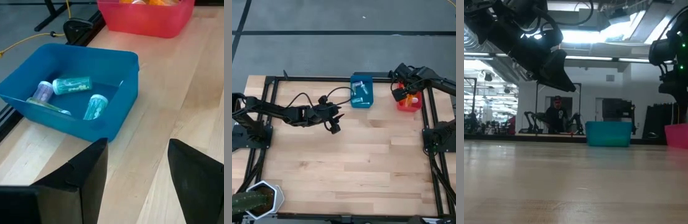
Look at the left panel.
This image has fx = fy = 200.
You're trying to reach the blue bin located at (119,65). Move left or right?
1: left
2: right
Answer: 1
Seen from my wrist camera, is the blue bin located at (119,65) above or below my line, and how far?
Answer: up by 1.9 centimetres
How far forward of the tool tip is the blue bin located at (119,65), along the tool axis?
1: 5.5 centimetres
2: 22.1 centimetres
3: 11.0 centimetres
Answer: 2
